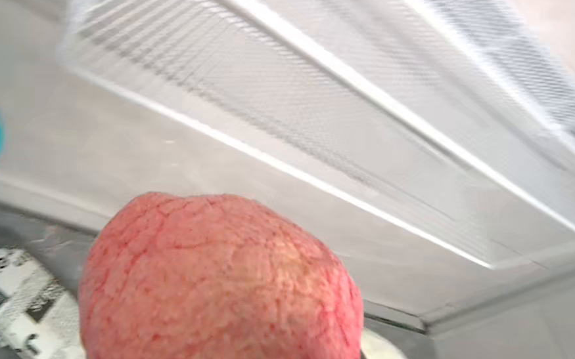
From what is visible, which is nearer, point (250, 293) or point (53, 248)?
point (250, 293)

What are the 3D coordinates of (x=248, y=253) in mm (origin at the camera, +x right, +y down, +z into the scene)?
(-8, 12, 80)

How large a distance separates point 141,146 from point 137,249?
37.8cm

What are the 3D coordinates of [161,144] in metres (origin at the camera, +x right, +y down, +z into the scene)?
(-0.131, -0.035, 0.437)

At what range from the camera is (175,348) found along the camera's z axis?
7.3 cm

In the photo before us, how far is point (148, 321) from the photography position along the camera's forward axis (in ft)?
0.244

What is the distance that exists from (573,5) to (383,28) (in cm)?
14.6

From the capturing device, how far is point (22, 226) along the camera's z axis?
419 mm

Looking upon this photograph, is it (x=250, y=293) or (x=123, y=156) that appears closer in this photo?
(x=250, y=293)

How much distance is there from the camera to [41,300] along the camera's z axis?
0.372 m

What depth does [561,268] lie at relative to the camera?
2.660ft

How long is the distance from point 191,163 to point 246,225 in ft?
1.296

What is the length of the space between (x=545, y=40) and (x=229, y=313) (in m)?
0.417

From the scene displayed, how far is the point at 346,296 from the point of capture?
88 mm

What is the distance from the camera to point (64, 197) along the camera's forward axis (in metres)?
0.466

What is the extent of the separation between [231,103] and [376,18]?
0.144 metres

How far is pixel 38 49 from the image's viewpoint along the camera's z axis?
1.082 ft

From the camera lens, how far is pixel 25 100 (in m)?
0.365

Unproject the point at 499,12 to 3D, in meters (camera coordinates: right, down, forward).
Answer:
(0.158, -0.122, 0.353)
